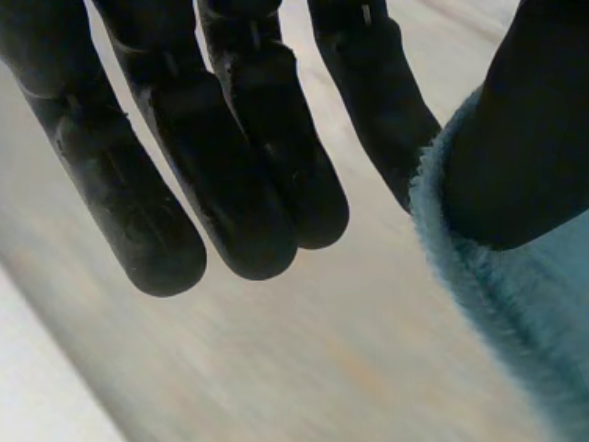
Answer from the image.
Input: What's the 3D distance point [82, 229] to point [104, 311]? Round it. Reply in plain English.
Output: They're about 12 cm apart.
Input: Depth to point [390, 416], please. Round it. Reply in plain English.
Output: 55 cm or so.
Input: I want to know how far point [14, 235] is from the camera. Round it. Reply in plain English.
Output: It's about 83 cm away.
Input: how far away is point [14, 235] from point [459, 46]
Round it. Reply in plain English.
Output: Best guess: 61 cm.
Input: Which has more distance from the camera: point [82, 229] or point [343, 336]? Reply in plain English.
Output: It would be point [82, 229].
Input: What is the Euclidean distance between point [390, 416] and point [252, 362]? Round it. Reply in plain English.
Output: I get 15 cm.
Input: How far does point [104, 311] lie from the point of view of this shot? Round it. Reply in plain English.
Output: Approximately 73 cm.
Input: Give me the depth of point [459, 46]. Round it. Reply in plain English.
Output: About 68 cm.
